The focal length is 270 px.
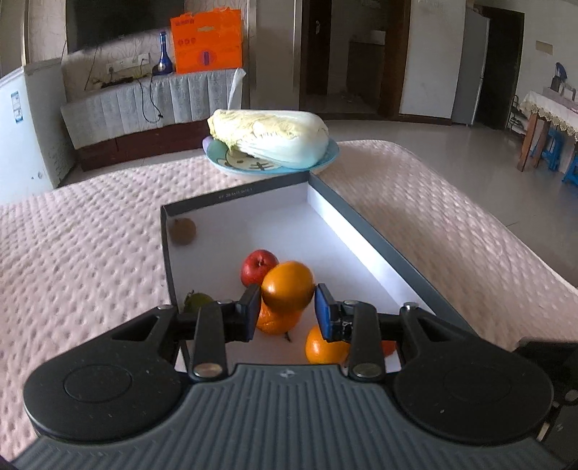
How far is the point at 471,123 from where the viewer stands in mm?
2630

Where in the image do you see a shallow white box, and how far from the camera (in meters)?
(361, 224), 0.241 meters

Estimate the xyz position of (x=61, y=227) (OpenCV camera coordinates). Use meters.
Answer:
(-0.328, 0.000, 0.287)

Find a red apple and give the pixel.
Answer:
(257, 266)

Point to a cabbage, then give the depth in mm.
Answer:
[269, 136], 362 mm

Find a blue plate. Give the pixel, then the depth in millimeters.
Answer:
[331, 159], 376 millimeters

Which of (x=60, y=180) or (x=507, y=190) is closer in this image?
(x=60, y=180)

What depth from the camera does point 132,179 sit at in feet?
1.258

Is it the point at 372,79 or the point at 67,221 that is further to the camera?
the point at 372,79

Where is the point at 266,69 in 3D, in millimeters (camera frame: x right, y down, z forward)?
(-164, -1165, 1753)

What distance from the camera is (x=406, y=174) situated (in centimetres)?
40.9

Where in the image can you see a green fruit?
(197, 300)

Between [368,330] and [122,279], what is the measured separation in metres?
0.243

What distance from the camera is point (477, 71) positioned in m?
2.151

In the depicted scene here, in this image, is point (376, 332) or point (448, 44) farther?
point (448, 44)

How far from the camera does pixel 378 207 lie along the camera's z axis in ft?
1.088

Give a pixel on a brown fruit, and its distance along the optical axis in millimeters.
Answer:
[183, 231], 265 millimeters

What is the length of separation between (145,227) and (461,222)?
404 millimetres

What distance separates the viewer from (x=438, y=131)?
233.2 centimetres

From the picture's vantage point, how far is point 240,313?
0.358 feet

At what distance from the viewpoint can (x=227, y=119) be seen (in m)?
0.396

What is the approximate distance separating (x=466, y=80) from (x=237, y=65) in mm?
2548

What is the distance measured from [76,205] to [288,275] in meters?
0.384
